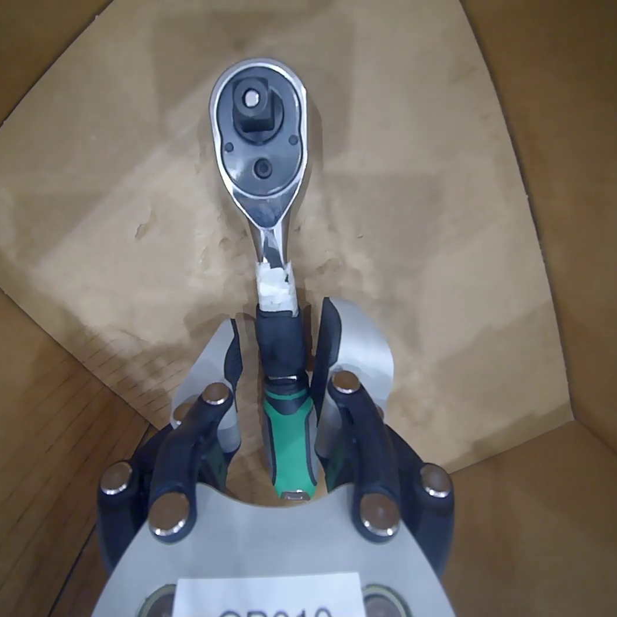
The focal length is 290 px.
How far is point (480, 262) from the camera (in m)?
0.128
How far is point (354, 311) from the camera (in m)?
0.111
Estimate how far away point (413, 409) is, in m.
0.164
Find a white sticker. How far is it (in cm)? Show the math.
Location: (321, 594)
Edges: (174, 594), (361, 594)
Size in the image = 361 − 174 = 187 px
Physical size ≈ 3.2 cm
Distance from the camera = focal length × physical size / size in the image = 290 × 3.2 / 187 = 5.0 cm
